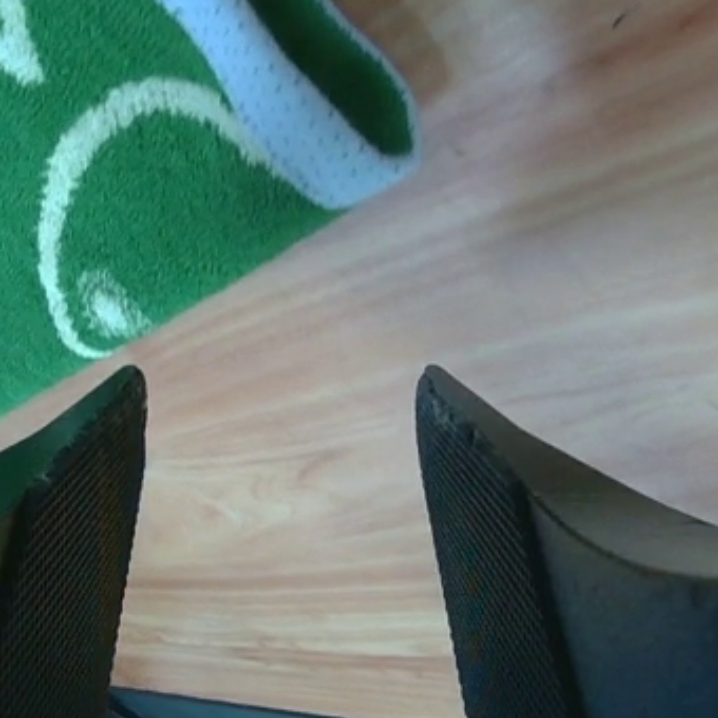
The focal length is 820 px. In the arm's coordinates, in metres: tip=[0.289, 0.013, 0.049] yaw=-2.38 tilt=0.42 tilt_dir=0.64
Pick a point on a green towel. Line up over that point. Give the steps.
Green towel: at (28, 87)
Where the gripper would land: (351, 257)
Error right in the picture ≈ -0.066 m
Error up in the picture ≈ 0.030 m
Picture right, in the arm's axes = (cos(yaw), sin(yaw)) = (cos(-2.38), sin(-2.38)) = (-0.724, -0.690)
Picture up, in the arm's axes = (-sin(yaw), cos(yaw)) = (0.690, -0.724)
Move = error right × picture right + error up × picture up = -0.066 × (-0.724, -0.690) + 0.030 × (0.690, -0.724) = (0.068, 0.024) m
New position = tip + move = (0.289, 0.013) + (0.068, 0.024) = (0.357, 0.037) m
Distance to move = √(0.068² + 0.024²) = 0.072 m
Lined up to begin with (within 0.02 m)? 0.072 ≥ 0.02, so no
